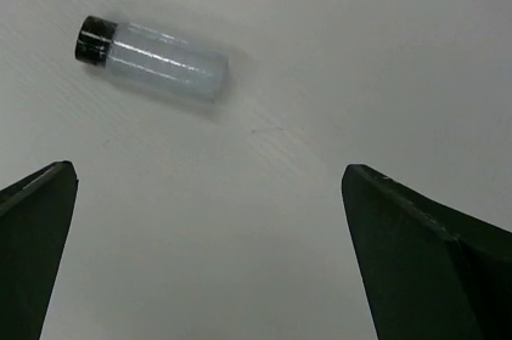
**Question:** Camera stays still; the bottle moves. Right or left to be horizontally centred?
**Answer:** Right

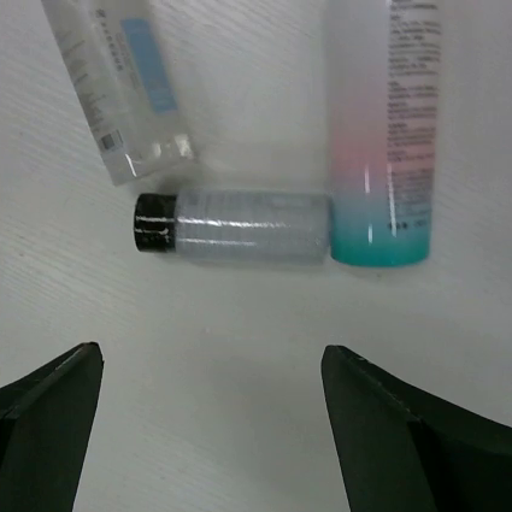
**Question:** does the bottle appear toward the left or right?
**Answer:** Right

